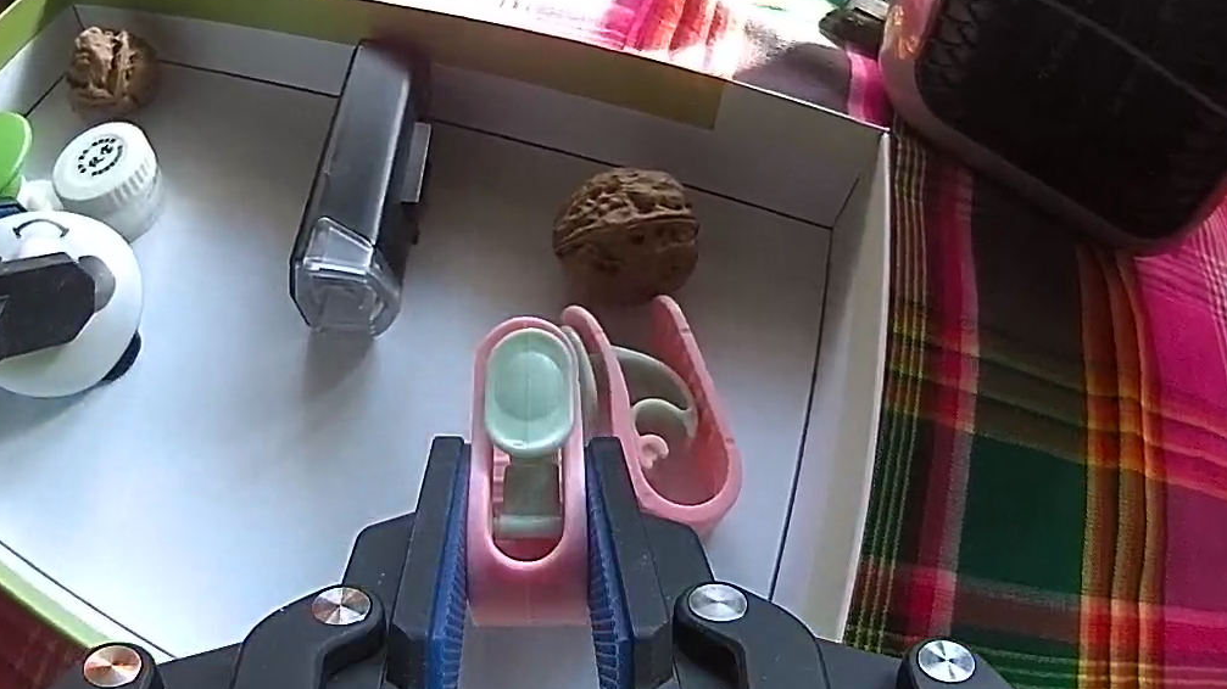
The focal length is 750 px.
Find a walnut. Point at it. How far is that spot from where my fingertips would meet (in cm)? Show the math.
Where the fingertips would meet: at (523, 480), depth ≈ 12.9 cm
Walnut: at (628, 228), depth ≈ 14.4 cm
Ahead = object depth - fingertip depth = 14.4 - 12.9 = 1.5 cm
Right of the fingertips ≈ 2.0 cm
Down from the fingertips ≈ -4.5 cm
Straight-line distance = √(ahead² + right² + down²) = √(1.5² + 2.0² + (-4.5)²) = 5.1 cm
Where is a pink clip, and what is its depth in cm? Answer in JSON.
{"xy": [533, 580], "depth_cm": 10.1}
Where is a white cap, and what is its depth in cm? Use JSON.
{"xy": [106, 178], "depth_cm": 15.8}
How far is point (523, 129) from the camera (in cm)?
18.3
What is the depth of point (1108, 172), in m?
0.15
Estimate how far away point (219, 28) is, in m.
0.19
